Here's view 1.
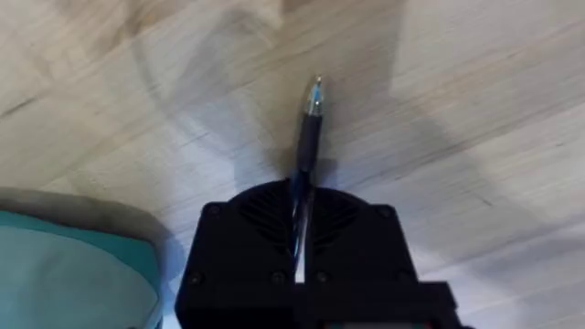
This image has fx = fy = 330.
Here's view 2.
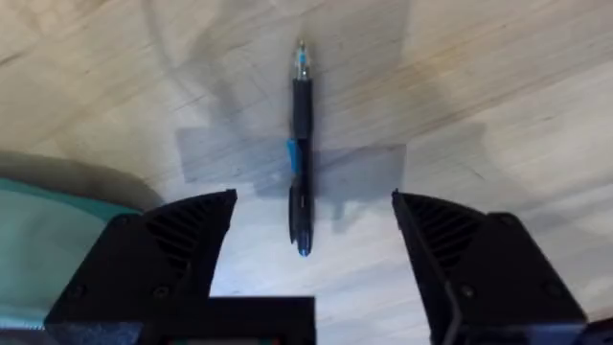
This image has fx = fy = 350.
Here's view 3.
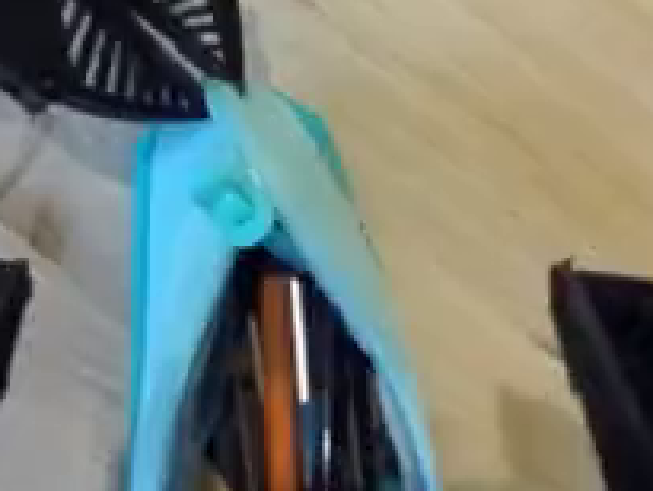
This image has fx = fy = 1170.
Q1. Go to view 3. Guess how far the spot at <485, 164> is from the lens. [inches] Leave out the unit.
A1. 18.1

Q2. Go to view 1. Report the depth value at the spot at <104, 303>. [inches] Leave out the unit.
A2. 7.6

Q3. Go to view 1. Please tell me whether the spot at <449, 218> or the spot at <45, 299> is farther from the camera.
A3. spot at <449, 218>

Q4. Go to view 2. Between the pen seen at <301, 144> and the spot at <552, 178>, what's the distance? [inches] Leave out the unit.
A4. 6.6

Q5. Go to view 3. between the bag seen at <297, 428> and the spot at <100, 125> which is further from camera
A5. spot at <100, 125>

